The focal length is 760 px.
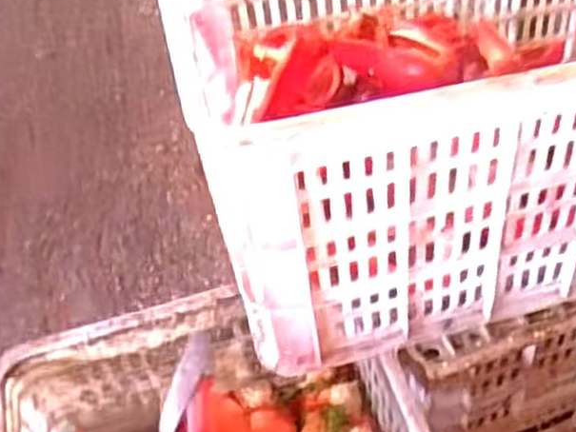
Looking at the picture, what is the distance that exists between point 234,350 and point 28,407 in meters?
0.20

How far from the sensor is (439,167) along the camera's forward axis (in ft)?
1.81

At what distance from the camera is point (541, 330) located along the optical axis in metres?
0.70

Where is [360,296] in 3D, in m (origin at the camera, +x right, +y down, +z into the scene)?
(0.062, 0.068, 0.642)

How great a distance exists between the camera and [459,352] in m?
0.70

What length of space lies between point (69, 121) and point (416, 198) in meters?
0.96

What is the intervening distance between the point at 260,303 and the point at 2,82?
3.416 ft

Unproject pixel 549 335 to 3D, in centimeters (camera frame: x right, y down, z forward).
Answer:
(25.3, 11.6, 70.7)

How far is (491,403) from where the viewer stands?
776 millimetres

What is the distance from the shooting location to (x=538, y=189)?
1.951 ft

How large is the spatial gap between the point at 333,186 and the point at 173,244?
0.69m

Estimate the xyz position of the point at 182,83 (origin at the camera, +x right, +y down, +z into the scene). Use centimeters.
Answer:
(-6.6, -8.6, 52.2)

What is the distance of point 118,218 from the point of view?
1.25 metres

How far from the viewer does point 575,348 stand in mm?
761

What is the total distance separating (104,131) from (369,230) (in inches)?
34.73

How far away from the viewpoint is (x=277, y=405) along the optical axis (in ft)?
2.75

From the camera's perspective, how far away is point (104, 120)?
139.5cm

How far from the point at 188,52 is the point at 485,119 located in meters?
0.21
